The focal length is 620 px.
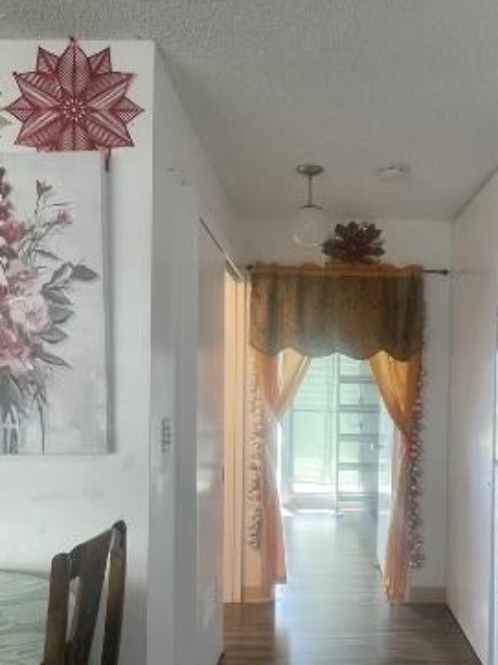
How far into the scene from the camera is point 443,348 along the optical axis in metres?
3.94

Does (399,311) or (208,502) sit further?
(399,311)

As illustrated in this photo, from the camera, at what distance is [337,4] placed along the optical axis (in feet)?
5.97

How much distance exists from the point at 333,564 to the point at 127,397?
131 inches

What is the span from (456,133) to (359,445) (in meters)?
3.85

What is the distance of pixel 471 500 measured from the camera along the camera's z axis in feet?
10.6

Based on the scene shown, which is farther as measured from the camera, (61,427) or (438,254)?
(438,254)

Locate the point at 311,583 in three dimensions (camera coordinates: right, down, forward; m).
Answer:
(0.45, 1.81, 4.22)

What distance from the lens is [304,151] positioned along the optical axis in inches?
115

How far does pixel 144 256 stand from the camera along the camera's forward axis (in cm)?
200

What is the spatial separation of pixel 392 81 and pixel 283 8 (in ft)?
1.81

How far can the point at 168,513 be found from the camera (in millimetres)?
2152

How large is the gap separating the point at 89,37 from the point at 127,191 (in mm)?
473

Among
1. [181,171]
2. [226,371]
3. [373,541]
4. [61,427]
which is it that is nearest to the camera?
[61,427]

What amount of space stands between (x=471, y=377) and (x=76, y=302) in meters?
2.24

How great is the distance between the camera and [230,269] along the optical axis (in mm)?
3643

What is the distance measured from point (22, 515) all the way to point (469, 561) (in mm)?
2372

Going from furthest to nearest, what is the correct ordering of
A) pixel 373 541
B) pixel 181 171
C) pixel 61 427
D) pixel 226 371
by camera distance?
pixel 373 541 → pixel 226 371 → pixel 181 171 → pixel 61 427

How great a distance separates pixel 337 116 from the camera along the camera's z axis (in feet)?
8.33

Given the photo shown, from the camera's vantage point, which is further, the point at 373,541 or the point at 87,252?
the point at 373,541

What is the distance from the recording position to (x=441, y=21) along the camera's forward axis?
1862 mm

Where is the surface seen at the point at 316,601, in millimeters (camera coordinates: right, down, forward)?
(448, 1771, 3824)

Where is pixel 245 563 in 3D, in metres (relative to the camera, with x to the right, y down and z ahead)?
(-0.02, 1.52, 3.89)
